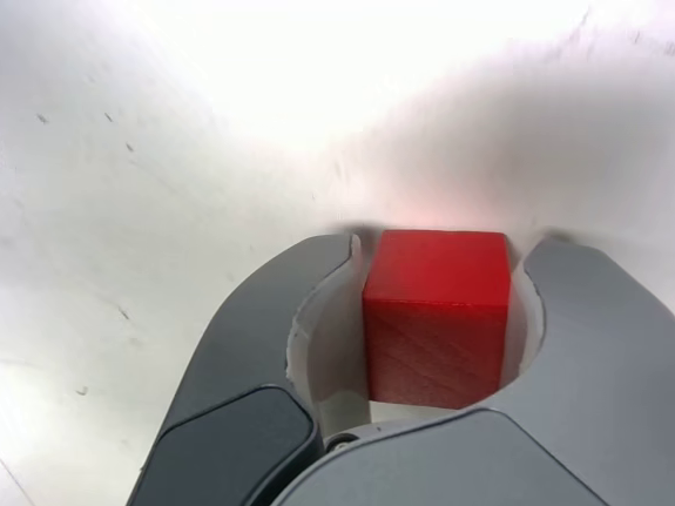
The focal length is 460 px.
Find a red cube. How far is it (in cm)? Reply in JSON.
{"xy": [437, 287], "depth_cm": 12.3}
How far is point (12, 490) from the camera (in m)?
0.343
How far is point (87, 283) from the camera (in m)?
0.203
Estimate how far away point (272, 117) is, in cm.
14.5
